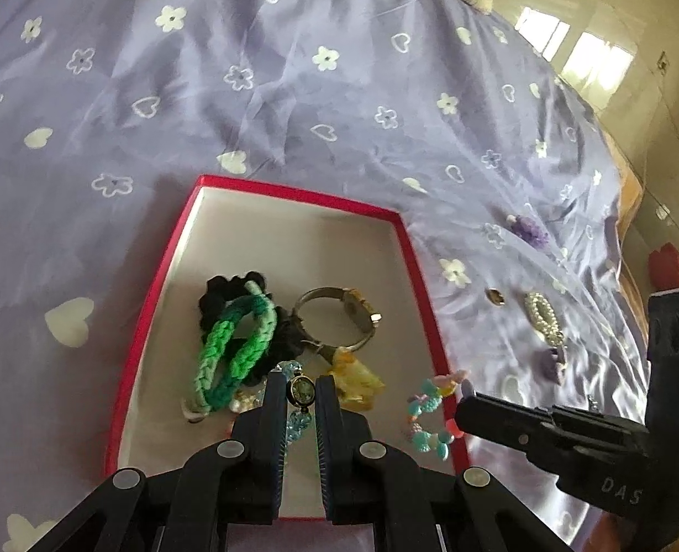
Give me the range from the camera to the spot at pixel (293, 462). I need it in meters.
I'd say 0.177 metres.

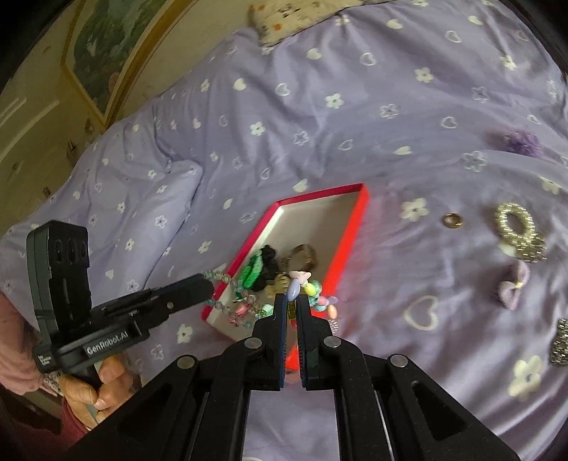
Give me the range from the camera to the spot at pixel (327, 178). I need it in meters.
I'd say 0.436 metres.

